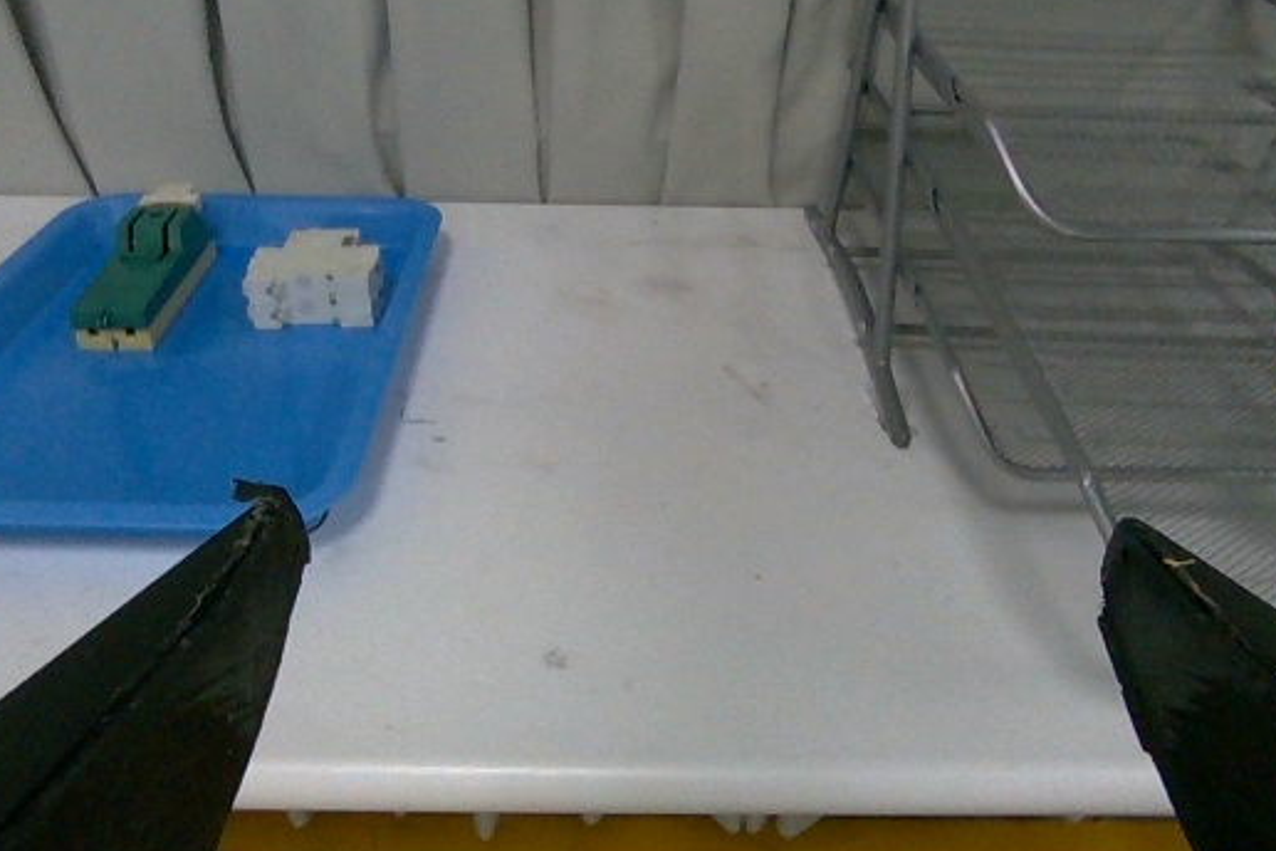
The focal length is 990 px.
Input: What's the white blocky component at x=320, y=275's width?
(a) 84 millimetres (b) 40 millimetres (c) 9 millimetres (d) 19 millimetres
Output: a
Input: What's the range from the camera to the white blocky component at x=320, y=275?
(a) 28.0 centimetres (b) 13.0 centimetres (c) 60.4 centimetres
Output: c
